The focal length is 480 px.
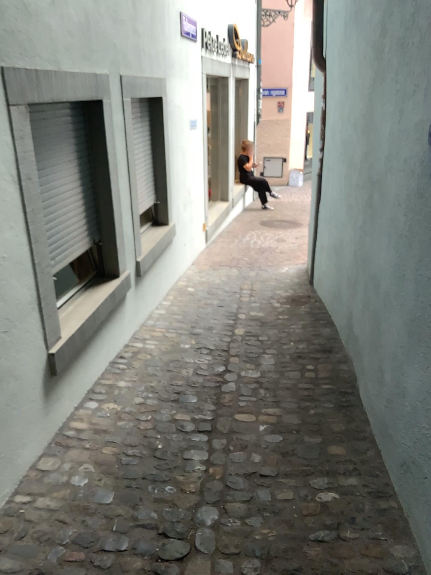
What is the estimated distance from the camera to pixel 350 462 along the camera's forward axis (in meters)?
2.32

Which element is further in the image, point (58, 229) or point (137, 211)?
point (137, 211)

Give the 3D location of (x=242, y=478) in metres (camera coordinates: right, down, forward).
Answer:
(0.13, 0.92, 2.24)

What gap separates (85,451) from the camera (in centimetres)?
241

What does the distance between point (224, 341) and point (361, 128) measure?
5.85 feet

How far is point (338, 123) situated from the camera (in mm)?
3689

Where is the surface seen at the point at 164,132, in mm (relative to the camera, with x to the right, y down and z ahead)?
(-467, -1368, 4434)

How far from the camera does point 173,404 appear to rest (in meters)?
2.85

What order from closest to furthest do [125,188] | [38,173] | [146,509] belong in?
[146,509]
[38,173]
[125,188]

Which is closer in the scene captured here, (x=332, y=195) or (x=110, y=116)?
(x=110, y=116)

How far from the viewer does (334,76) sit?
375 cm

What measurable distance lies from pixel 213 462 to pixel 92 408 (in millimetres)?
827

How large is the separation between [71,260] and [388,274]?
2.02 m

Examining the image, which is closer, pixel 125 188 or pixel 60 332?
pixel 60 332

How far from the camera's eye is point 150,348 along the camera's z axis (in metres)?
3.54

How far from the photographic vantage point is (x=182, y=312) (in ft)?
13.9

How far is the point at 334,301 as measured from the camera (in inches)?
156

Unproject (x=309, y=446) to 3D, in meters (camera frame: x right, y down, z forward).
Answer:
(0.48, 0.84, 2.44)

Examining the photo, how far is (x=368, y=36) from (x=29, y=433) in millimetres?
2802

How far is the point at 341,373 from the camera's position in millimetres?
3176

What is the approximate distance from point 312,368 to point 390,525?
4.45ft

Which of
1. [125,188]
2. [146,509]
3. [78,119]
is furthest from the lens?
[125,188]

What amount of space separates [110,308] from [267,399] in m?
1.22
